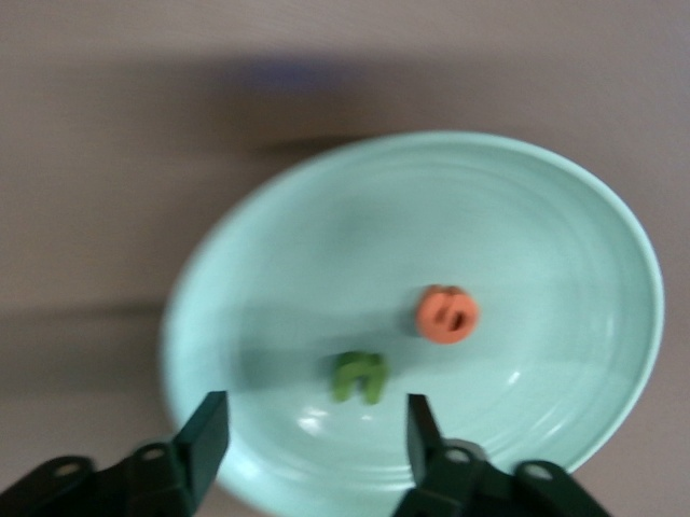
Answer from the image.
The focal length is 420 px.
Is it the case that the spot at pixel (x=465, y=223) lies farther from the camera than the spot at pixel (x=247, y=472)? no
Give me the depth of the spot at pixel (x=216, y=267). roughly 0.146 metres
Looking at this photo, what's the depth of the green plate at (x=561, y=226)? roughly 0.162 metres
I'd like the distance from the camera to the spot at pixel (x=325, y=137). roughly 0.151 metres
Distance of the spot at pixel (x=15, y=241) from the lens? roughly 0.160 metres
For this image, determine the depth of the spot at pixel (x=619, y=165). roughly 0.163 metres
